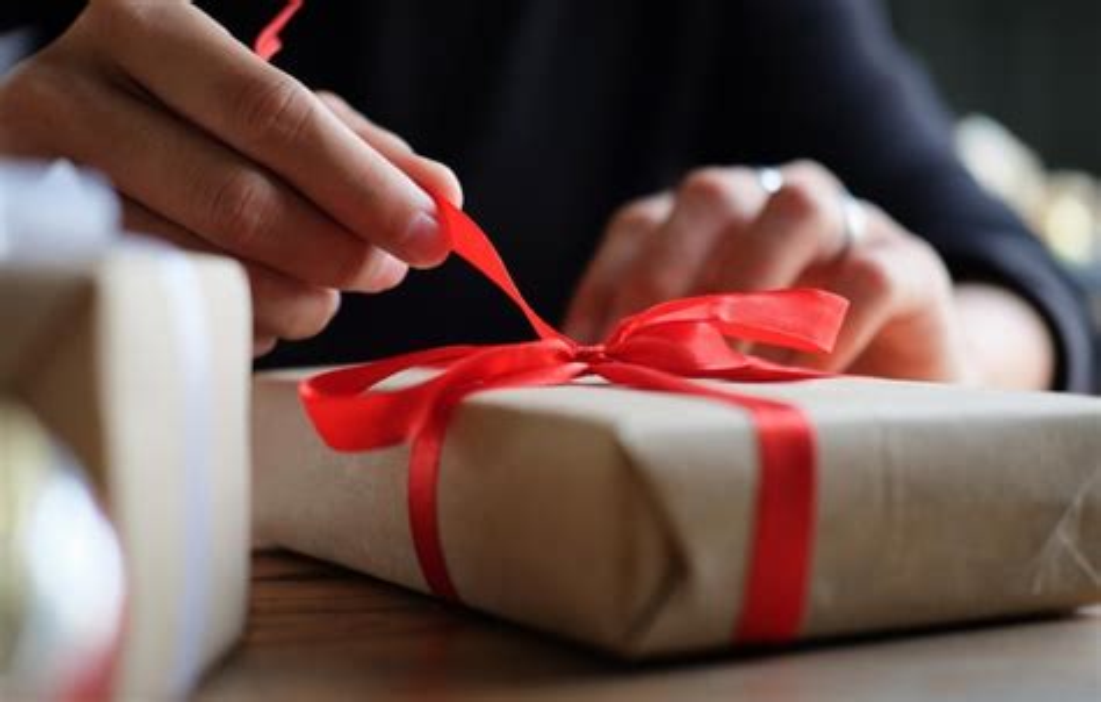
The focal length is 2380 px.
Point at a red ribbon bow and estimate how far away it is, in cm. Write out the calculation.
Position in the image: (616, 361)
Endpoints: (310, 380), (811, 435)
Apparent span = √((811 − 310)² + (435 − 380)²) = 504 px
Physical span ≈ 11.5 cm
Distance = focal length × physical span / apparent span = 2380 × 11.5 / 504 = 54.3 cm
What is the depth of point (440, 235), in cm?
58.1
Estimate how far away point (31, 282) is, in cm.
43.1
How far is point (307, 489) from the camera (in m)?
0.58
